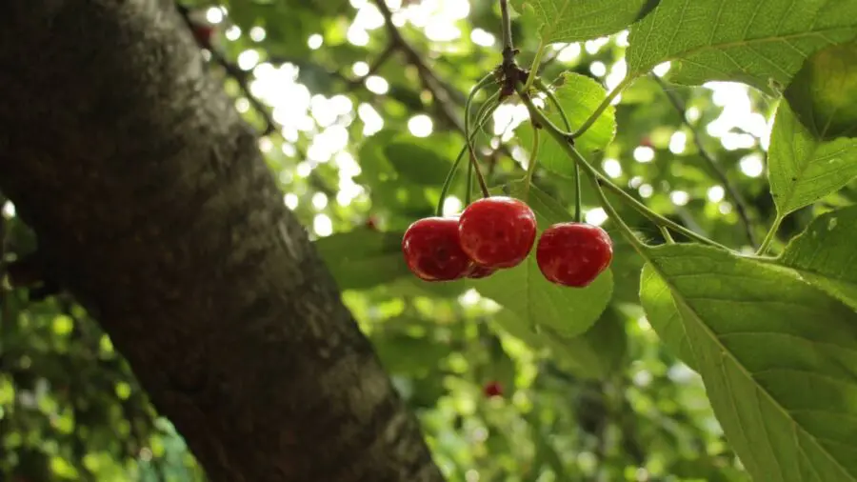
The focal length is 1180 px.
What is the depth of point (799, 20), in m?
0.269
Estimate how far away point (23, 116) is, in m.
0.358
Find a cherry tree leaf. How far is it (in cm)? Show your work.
Pixel: (541, 291)
Edge pixels: (508, 186), (569, 334)
Span in the image = √((569 − 508)² + (334 − 186)²) = 160 px
Actual span ≈ 5.0 cm
Depth = focal length × actual span ÷ span in the image = 1180 × 5.0 ÷ 160 = 36.9 cm
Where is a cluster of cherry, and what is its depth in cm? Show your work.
Pixel: (503, 244)
Edge pixels: (402, 240), (611, 250)
Span in the image = √((611 − 402)² + (250 − 240)²) = 209 px
Actual span ≈ 5.3 cm
Depth = focal length × actual span ÷ span in the image = 1180 × 5.3 ÷ 209 = 29.9 cm
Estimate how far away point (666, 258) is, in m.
0.279
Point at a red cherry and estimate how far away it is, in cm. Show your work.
Pixel: (497, 231)
Edge pixels: (458, 232), (535, 230)
Span in the image = √((535 − 458)² + (232 − 230)²) = 77 px
Actual span ≈ 1.9 cm
Depth = focal length × actual span ÷ span in the image = 1180 × 1.9 ÷ 77 = 29.1 cm
